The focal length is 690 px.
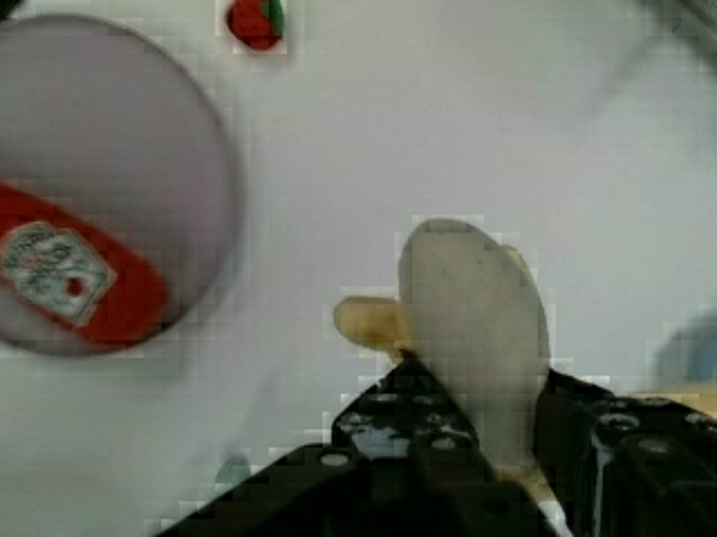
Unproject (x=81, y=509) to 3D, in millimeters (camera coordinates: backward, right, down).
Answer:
(-492, -197, 172)

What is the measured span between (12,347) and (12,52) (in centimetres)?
20.3

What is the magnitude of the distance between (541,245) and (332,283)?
15.3cm

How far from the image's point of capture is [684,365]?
1.695ft

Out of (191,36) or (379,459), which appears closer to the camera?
(379,459)

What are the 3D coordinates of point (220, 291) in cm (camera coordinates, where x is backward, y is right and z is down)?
(-49.0, -9.8, 1.7)

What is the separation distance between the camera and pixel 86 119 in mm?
469

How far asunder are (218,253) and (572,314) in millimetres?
259

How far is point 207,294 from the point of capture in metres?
0.489

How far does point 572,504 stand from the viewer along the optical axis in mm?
143

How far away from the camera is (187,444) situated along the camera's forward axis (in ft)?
1.622

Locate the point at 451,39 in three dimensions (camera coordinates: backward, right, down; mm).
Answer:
(-487, 65, -161)

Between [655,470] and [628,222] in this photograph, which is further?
[628,222]

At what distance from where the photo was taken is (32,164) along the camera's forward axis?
470 millimetres

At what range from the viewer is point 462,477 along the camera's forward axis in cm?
10.2

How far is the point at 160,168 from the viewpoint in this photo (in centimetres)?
47.7

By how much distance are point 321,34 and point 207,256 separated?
0.175 m

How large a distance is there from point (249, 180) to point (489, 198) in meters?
0.172

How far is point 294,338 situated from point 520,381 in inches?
13.32

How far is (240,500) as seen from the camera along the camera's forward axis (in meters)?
0.096

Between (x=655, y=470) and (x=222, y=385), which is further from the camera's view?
(x=222, y=385)
